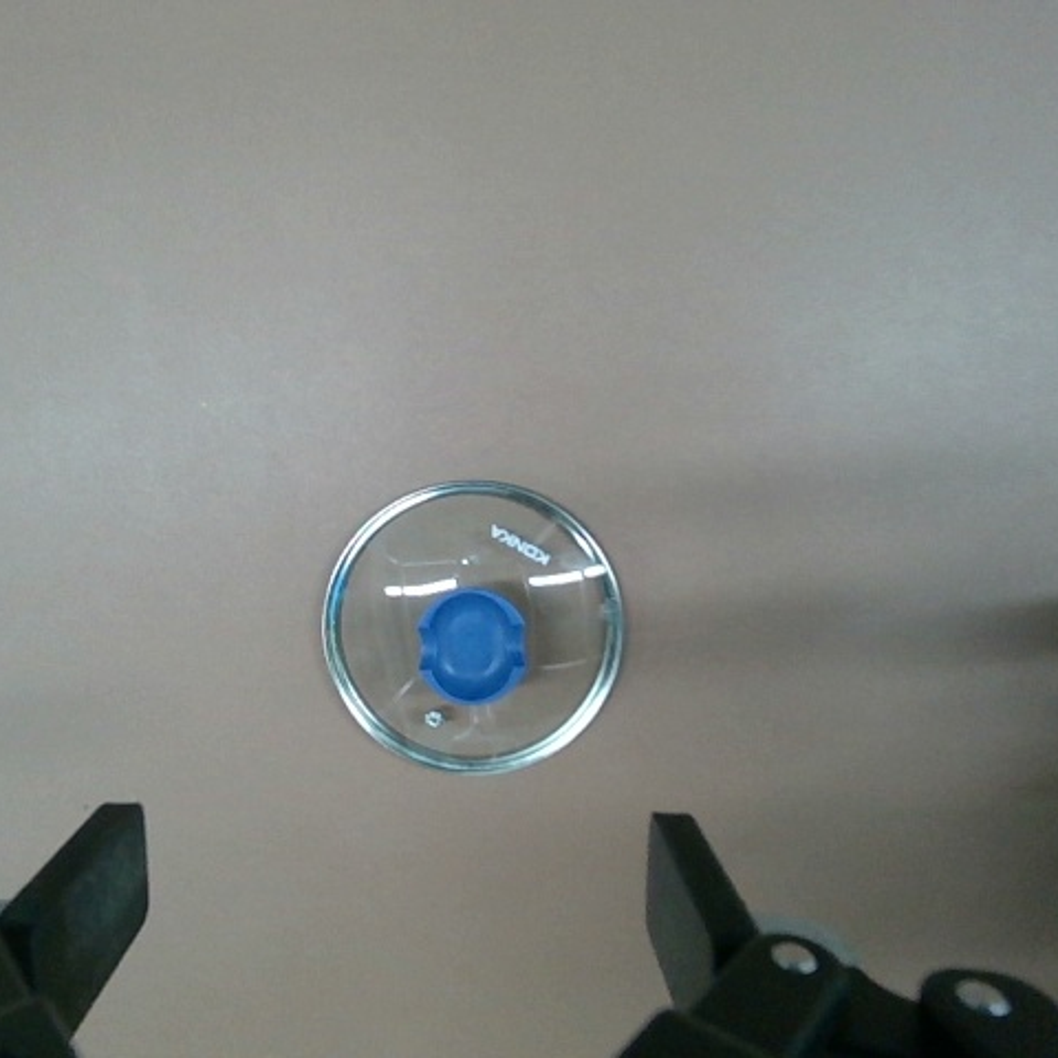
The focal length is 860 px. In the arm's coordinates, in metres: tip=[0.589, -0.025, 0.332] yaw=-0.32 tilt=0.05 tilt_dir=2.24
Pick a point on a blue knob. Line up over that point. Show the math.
Blue knob: pixel (472, 629)
Spot straight below the gripper: (454, 624)
Offset right in the image ≈ 0.009 m
Offset up in the image ≈ -0.003 m
Image right, in the arm's axes = (cos(yaw), sin(yaw)) = (cos(-0.32), sin(-0.32)) = (0.949, -0.315)
Image up, in the arm's axes = (-sin(yaw), cos(yaw)) = (0.315, 0.949)
Move = offset right · image right + offset up · image up = 0.009 · (0.949, -0.315) + (-0.003) · (0.315, 0.949) = (0.008, -0.006) m
Goal = tip + move = (0.589, -0.025) + (0.008, -0.006) = (0.597, -0.031) m
Length of the move = √(0.008² + (-0.006)²) = 0.010 m
Lined up already (within 0.02 m)? 0.010 < 0.02, so yes
